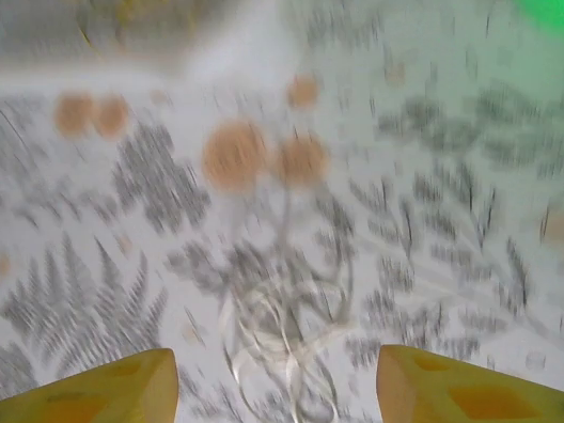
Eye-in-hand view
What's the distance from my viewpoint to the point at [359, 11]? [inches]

Around 8.6 inches.

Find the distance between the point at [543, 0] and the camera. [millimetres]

Roughly 183 millimetres from the viewpoint.

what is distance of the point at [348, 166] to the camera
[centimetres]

21.1 centimetres or so.

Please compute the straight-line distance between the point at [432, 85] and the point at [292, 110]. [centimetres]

roughly 7.2 centimetres

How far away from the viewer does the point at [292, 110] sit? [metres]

I'd say 0.228 metres.

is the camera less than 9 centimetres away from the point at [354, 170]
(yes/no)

no

